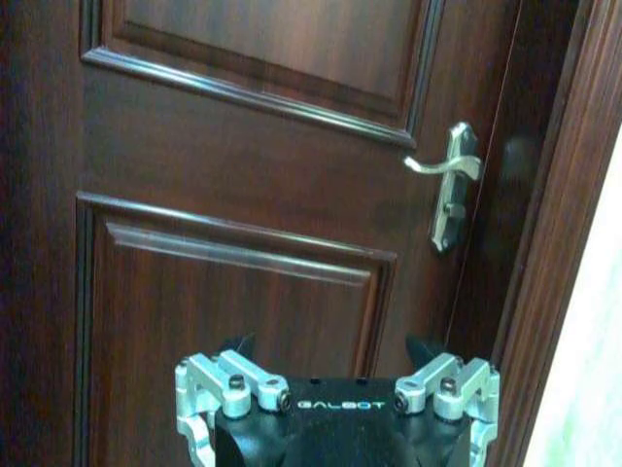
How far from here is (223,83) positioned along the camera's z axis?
1.398 ft

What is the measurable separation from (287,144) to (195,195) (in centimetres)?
14.0

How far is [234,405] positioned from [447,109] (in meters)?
0.47

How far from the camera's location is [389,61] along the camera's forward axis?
0.45 meters

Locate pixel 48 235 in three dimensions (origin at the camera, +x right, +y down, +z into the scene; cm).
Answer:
(-36.9, 0.3, 43.1)

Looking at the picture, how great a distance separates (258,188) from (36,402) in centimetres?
41.5

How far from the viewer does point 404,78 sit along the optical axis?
462mm

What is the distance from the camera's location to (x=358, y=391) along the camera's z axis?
14.2 centimetres

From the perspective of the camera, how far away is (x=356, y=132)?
0.46 m

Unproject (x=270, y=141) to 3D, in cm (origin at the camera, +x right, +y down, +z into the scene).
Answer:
(-6.5, -9.8, 44.9)

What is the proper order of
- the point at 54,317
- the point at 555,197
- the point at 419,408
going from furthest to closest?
the point at 54,317
the point at 555,197
the point at 419,408

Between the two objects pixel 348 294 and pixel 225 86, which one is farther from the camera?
pixel 348 294

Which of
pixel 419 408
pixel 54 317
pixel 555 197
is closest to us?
pixel 419 408

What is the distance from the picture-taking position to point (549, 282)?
419mm

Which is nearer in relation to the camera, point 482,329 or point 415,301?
point 482,329

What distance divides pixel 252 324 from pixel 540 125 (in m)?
0.46

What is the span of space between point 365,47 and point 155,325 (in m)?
0.44

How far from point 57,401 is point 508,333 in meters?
0.67

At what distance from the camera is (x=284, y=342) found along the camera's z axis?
515mm

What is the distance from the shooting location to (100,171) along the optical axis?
0.42 m

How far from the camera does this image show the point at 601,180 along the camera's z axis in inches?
15.71

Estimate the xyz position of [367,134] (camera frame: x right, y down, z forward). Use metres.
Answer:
(0.076, -0.110, 0.468)

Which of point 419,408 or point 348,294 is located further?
point 348,294
